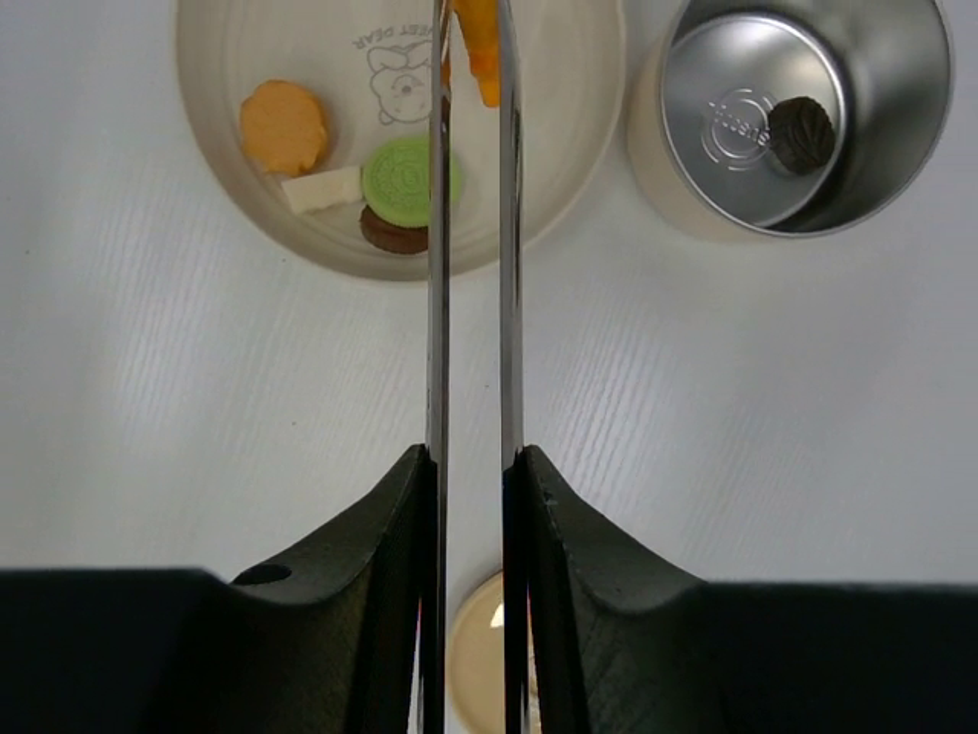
Operator: What's the grasp width for the round orange biscuit @ (x=283, y=118)? Reply in plain English.
Robot: The true width of the round orange biscuit @ (x=283, y=118) is 0.040m.
Operator: Please report the distance between the lens and the dark brown bite @ (x=799, y=126). Reply in plain English.
Robot: In camera coordinates, the dark brown bite @ (x=799, y=126) has a depth of 0.278m.
